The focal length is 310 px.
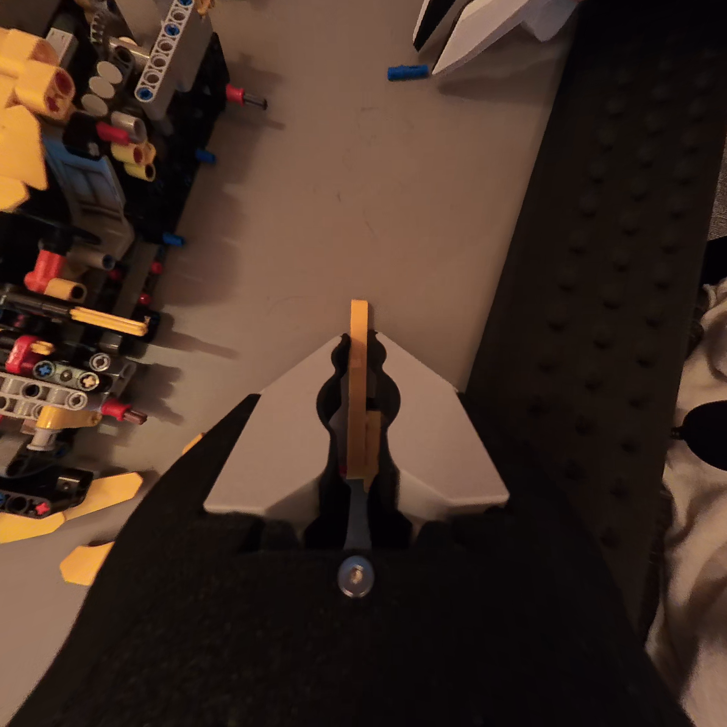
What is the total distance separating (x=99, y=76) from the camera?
0.392 ft

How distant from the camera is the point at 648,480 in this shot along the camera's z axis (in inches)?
5.52

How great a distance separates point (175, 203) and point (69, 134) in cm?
4.4

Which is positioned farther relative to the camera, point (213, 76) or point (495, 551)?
point (213, 76)

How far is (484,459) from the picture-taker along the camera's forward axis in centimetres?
7.4

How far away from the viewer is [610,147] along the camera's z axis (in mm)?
166

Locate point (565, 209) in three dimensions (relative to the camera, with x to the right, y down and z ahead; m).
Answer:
(0.105, -0.080, 0.159)

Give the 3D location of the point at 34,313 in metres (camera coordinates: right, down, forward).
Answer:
(-0.118, -0.018, 0.109)

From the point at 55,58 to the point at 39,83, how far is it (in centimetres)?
1.8

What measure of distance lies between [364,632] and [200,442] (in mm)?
57

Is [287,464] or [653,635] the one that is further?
[653,635]

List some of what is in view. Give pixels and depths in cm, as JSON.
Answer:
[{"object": "dark perforated mat", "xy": [613, 275], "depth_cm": 15.4}]

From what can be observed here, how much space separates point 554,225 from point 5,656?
0.310m

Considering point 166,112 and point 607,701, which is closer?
point 607,701

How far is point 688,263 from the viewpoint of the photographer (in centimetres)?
15.9

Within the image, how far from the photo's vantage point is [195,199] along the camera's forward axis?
158mm

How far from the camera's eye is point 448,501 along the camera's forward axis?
0.212ft

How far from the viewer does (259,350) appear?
151 mm
